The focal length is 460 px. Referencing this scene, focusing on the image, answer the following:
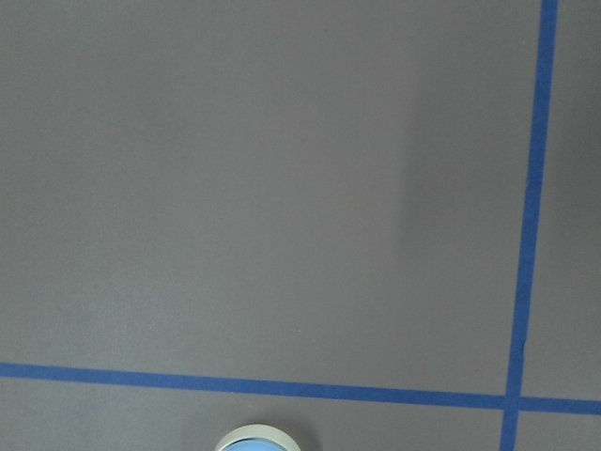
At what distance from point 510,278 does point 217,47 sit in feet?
0.733

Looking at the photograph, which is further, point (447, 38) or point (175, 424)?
point (175, 424)

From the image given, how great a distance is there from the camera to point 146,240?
279 millimetres

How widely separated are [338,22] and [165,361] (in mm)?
231

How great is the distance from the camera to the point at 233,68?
270 mm

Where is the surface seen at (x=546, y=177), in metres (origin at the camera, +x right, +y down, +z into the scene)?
(0.123, -0.029, 0.275)

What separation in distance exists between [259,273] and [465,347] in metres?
0.135

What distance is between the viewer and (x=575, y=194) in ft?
0.906

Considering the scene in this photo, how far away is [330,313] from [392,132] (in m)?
0.116

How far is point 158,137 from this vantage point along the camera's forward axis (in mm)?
274

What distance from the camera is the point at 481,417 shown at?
288mm

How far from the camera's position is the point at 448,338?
284 mm

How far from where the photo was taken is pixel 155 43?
10.60 inches

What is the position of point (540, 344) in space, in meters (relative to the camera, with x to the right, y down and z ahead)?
(0.124, 0.074, 0.284)

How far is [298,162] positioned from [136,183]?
0.098 meters

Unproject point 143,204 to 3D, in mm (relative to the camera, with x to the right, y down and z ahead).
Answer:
(-119, -13, 277)

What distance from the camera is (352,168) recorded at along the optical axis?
0.275 metres

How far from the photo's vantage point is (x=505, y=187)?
0.904 feet

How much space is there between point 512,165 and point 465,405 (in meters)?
0.151
